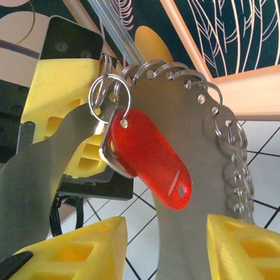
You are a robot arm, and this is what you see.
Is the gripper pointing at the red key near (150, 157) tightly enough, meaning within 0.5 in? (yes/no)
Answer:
No
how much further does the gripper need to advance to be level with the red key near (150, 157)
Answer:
Roughly 0.6 cm.
